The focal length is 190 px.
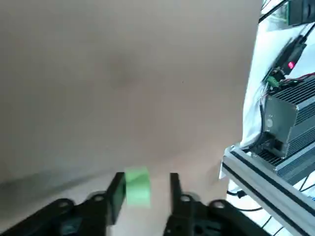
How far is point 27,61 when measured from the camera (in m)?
0.156

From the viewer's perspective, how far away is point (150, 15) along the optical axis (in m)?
0.185

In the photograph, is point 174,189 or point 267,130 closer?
point 174,189

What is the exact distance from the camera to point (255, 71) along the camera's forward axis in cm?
30.5

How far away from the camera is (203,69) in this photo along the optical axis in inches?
9.42

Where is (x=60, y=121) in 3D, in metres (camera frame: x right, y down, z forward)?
(-0.097, 0.000, 0.189)

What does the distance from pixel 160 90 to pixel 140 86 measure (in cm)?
2.6

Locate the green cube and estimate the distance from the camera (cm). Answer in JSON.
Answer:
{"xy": [137, 186], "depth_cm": 15.7}

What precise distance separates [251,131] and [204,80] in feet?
0.610

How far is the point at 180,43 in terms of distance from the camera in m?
0.211

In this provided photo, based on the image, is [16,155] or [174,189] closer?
[174,189]

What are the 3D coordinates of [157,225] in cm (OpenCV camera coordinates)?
(-0.1, 18.8, 33.9)

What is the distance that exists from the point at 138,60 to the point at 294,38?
0.280m

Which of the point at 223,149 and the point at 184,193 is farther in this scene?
the point at 223,149

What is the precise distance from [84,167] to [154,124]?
0.098 meters

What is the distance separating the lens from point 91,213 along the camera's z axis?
0.297 feet

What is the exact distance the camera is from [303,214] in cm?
23.3

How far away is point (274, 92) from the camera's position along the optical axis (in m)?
0.344
